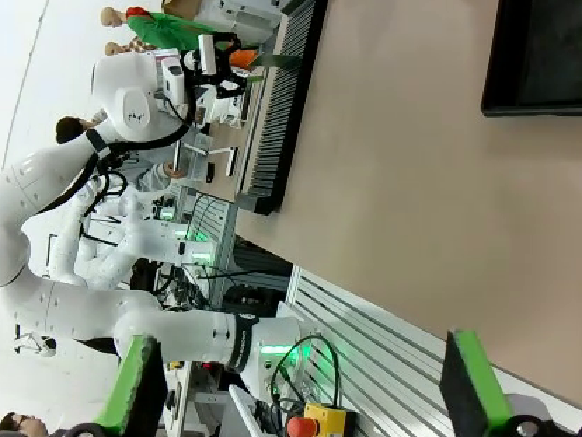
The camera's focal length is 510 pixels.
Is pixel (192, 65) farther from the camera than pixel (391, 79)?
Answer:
Yes.
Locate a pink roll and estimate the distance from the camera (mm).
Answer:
No pink roll in view.
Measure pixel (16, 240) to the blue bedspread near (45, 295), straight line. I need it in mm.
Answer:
Not in this picture.
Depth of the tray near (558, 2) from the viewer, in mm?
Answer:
340
